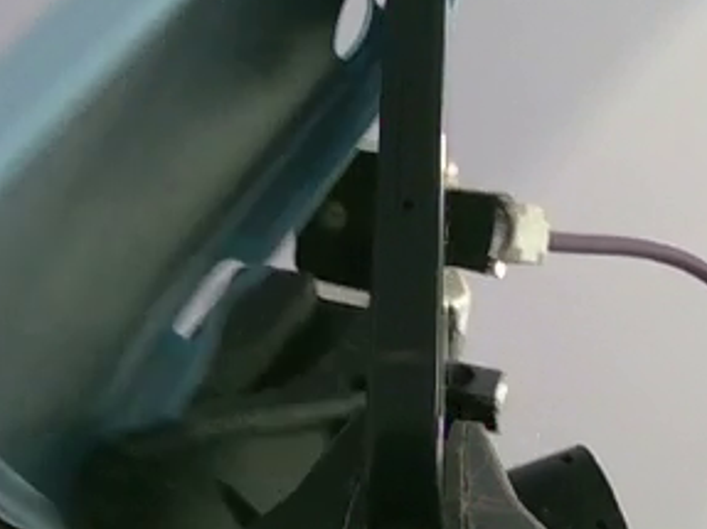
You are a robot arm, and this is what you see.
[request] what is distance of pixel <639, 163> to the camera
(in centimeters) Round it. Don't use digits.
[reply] eighty-nine centimetres
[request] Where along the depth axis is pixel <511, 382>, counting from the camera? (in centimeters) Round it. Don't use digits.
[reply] eighty-seven centimetres
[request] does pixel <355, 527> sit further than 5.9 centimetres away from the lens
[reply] yep
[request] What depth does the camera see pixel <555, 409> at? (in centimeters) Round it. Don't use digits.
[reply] eighty-seven centimetres
